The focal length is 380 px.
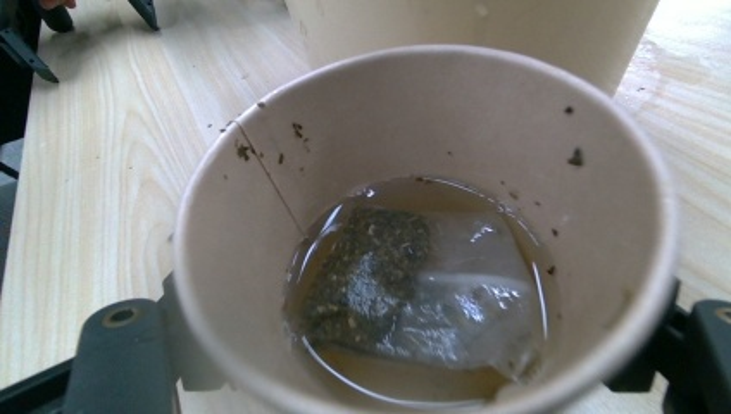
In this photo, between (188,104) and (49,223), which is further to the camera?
(188,104)

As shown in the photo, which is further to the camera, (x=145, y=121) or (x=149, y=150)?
(x=145, y=121)

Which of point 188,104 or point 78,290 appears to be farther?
point 188,104

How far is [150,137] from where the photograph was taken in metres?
0.230

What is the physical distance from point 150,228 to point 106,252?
0.022m

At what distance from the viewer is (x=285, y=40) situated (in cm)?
28.1

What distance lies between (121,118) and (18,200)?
76mm

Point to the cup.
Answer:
[431, 130]

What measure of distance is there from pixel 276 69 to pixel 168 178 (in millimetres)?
106

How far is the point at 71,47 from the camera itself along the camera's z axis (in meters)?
0.357

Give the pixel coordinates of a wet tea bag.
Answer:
[406,285]

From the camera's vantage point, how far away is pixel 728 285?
4.60 inches

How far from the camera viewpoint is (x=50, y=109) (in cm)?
28.0

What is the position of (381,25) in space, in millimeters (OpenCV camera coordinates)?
(5, -56, 115)

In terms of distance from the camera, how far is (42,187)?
0.710 ft

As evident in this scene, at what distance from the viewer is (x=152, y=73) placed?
289 mm

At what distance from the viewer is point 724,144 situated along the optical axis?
150mm

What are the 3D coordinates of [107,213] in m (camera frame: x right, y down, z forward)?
(-0.132, 0.003, 0.191)

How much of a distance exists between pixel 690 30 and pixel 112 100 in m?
0.367
